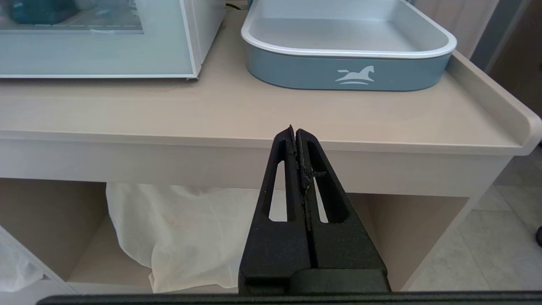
**Question:** Measure how much further back pixel [137, 228] is relative to pixel [449, 204]. Reply in plain English.
**Answer:** It's 174 mm deeper.

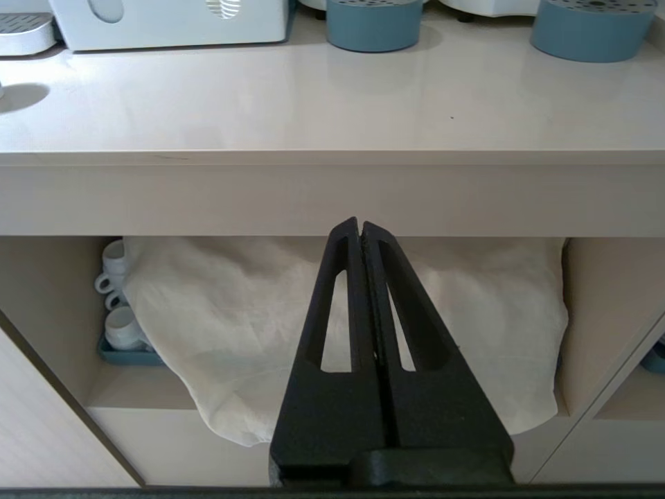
**Question:** Measure how much further back pixel [570, 339] is relative to pixel [332, 174]. Reply in plain English.
**Answer:** It's 321 mm deeper.

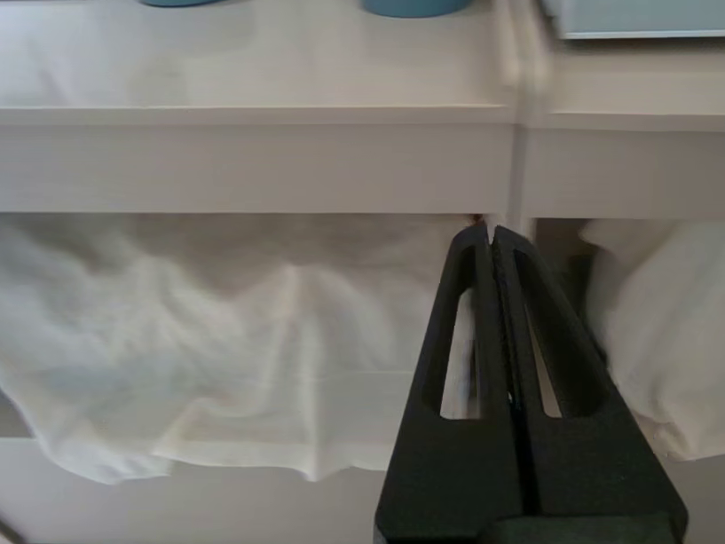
**Question:** Measure how much further back pixel [43, 71] is relative to pixel [189, 106]. Reply in plain English.
**Answer:** It's 71 mm deeper.

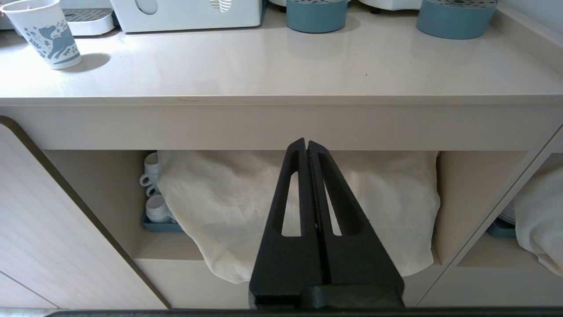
**Question:** Measure how much further back pixel [289, 33] is relative to pixel [64, 78]. Reply in plain English.
**Answer:** It's 101 mm deeper.

